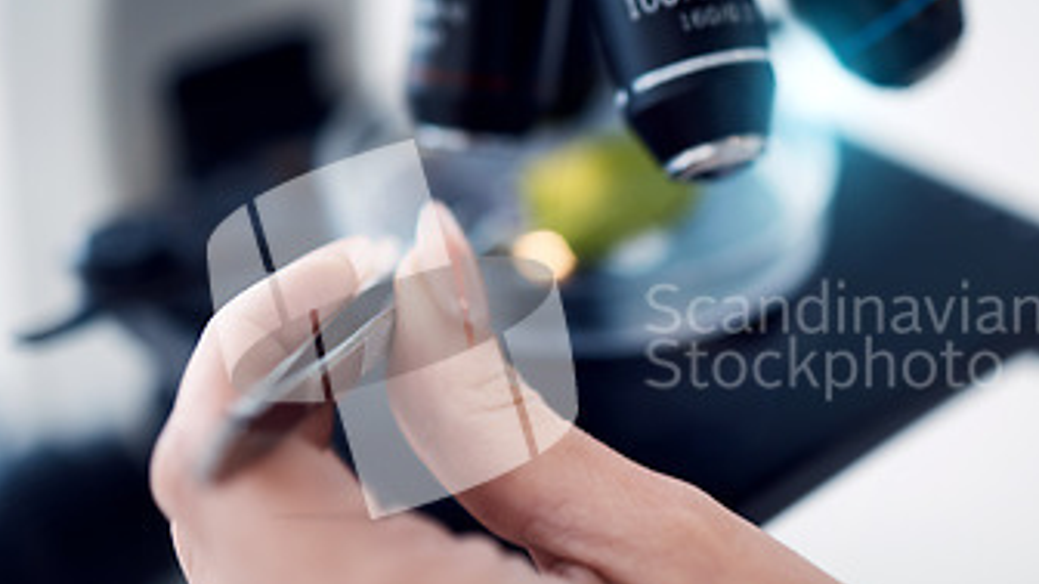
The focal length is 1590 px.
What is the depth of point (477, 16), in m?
0.303
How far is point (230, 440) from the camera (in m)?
0.224
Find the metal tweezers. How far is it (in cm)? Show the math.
Location: (304, 375)
Edges: (199, 477), (394, 298)
Apparent size = sqrt((394 - 199)**2 + (477 - 298)**2) = 265 px
True size ~ 3.8 cm
Depth = focal length * true size / apparent size = 1590 * 3.8 / 265 = 22.8 cm
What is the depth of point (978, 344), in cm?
33.9
